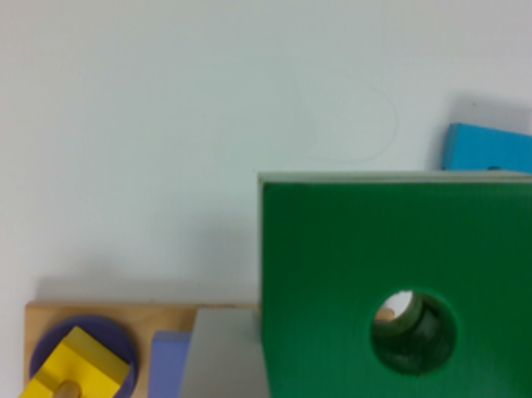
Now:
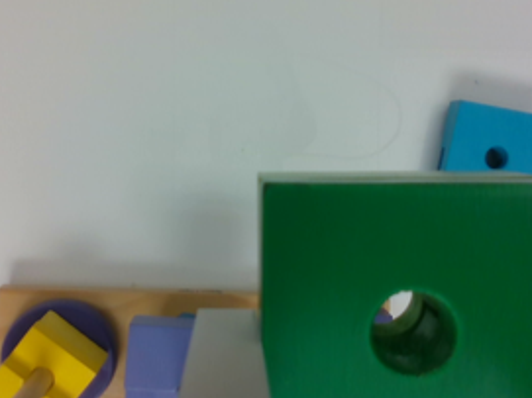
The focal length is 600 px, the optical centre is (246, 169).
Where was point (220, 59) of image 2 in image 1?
[232, 87]
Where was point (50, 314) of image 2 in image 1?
[75, 330]
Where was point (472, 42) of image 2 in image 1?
[469, 67]
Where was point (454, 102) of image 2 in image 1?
[453, 125]
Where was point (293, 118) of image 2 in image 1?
[301, 141]
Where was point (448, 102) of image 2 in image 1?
[447, 125]
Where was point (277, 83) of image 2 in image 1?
[285, 108]
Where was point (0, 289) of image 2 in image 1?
[27, 305]
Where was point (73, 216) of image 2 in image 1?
[95, 236]
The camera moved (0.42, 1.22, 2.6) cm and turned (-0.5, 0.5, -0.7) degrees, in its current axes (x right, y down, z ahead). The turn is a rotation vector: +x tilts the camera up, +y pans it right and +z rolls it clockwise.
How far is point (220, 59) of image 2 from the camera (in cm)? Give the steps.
In image 1: (232, 87)
Lens distortion: small
With the camera's turn undone = (232, 87) rotated by (0.5, -0.5, 0.7) degrees = (228, 81)
Disparity in y = 81 - 59 = 22 px
Pixels from centre = 81 - 169 = -88 px
Depth = (focal length * move down - pixels from centre * move ahead) / disparity = (600 * 1.22 - (-88) * 2.6) / 22 = (732 - (-228.8)) / 22 = 960.8 / 22 = 43.7 cm
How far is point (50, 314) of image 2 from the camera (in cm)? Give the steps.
In image 1: (75, 330)
Lens distortion: small
With the camera's turn undone = (75, 330) rotated by (0.5, -0.5, 0.7) degrees = (68, 323)
Disparity in x = 68 - 50 = 18 px
Pixels from centre = 68 - 246 = -178 px
Depth = (focal length * move right - pixels from centre * move ahead) / disparity = (600 * 0.42 - (-178) * 2.6) / 18 = (252 - (-462.8)) / 18 = 714.8 / 18 = 39.7 cm
